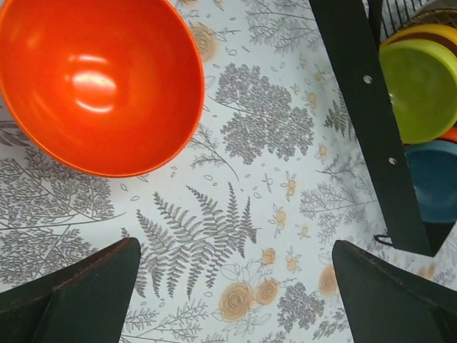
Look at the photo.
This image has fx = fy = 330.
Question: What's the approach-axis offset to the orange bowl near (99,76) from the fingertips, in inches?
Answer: 4.4 inches forward.

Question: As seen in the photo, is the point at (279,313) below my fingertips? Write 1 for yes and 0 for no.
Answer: 1.

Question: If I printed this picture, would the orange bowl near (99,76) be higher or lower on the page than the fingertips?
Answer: In the picture, the orange bowl near (99,76) appears higher than the fingertips.

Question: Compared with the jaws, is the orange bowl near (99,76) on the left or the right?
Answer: left

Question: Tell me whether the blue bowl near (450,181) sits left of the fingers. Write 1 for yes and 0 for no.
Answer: 0

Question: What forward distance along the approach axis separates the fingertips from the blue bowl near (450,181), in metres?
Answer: It's 0.202 metres.

